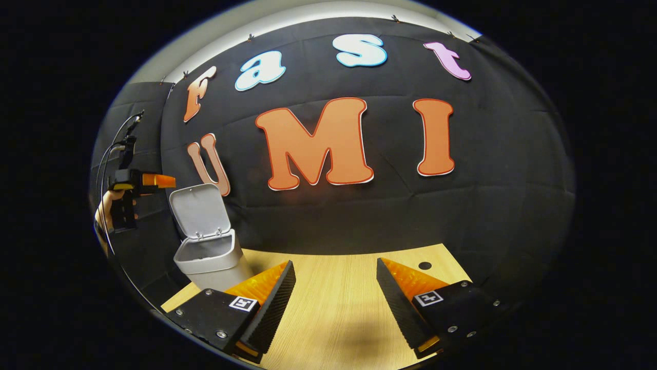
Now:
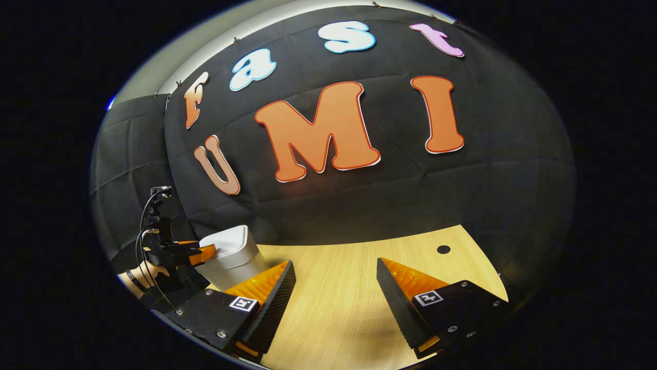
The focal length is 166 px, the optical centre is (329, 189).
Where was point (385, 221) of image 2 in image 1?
[370, 236]
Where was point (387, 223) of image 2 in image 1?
[372, 238]
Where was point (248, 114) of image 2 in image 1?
[249, 117]
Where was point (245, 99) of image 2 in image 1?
[248, 101]
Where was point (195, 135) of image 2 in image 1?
[192, 130]
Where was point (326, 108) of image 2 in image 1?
[327, 122]
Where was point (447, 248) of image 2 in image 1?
[429, 265]
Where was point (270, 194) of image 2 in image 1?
[260, 200]
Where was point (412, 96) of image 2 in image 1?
[413, 118]
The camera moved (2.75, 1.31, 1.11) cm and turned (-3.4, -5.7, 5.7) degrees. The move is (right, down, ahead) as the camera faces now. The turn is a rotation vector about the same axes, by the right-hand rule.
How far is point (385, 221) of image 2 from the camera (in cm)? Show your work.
Match in image 1: (370, 236)
Lens distortion: too large to triangulate
Depth ≈ 60.8 cm
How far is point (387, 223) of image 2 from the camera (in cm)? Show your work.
Match in image 1: (372, 238)
Lens distortion: too large to triangulate
Depth ≈ 61.1 cm
